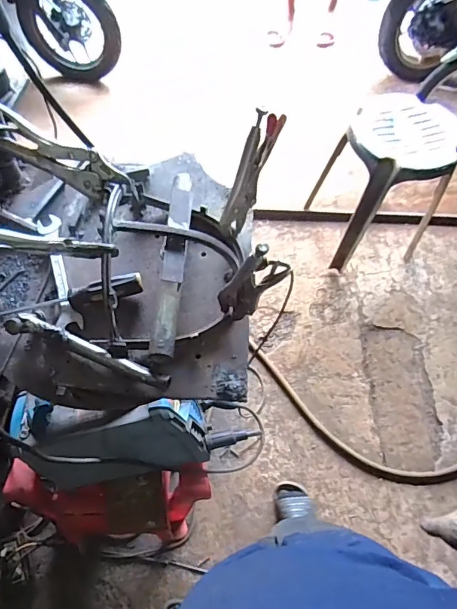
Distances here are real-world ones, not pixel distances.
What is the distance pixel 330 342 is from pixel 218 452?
0.53 metres

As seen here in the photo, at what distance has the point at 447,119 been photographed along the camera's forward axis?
1.52 meters

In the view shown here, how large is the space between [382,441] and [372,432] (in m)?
0.04

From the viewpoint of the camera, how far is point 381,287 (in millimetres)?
1671

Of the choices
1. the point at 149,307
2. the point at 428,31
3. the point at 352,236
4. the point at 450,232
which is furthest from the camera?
the point at 428,31

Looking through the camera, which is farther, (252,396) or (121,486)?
(252,396)

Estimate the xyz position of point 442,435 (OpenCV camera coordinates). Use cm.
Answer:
(65.0, 41.7, 143.6)

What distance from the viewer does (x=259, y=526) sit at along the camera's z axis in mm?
1255

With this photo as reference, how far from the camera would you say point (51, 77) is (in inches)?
91.94

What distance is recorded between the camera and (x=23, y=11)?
2130 millimetres

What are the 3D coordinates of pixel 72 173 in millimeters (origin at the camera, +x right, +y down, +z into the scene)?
(-212, -170, 624)

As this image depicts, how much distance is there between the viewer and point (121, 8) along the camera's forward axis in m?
2.41

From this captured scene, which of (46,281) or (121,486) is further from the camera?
(121,486)

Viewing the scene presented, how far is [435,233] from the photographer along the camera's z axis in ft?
5.84

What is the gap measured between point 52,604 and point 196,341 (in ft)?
3.23

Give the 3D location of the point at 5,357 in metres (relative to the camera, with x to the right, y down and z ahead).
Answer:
(-0.320, 0.078, 0.622)

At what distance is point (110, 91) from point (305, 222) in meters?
1.33

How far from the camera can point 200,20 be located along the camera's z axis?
2562mm

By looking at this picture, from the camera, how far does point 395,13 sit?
2328 millimetres

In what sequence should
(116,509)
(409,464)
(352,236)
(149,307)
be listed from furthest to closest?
(352,236) → (409,464) → (116,509) → (149,307)

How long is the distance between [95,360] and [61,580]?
896mm

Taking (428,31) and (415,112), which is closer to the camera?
(415,112)

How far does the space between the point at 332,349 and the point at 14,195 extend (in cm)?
109.2
